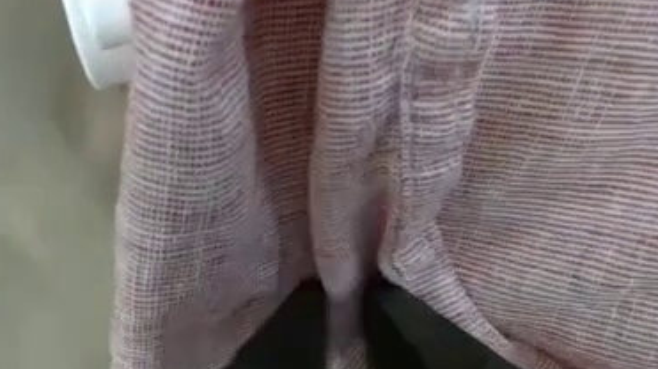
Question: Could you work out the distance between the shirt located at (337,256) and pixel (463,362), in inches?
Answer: Estimated: 1.2 in.

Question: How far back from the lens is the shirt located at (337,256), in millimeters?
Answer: Roughly 96 mm.

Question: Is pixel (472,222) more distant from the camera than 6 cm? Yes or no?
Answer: yes

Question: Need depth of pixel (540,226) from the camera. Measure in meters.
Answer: Around 0.100 m.

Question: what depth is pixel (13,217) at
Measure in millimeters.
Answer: 98 mm from the camera.

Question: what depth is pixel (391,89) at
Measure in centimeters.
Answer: Pixel (391,89) sits about 8.5 cm away.

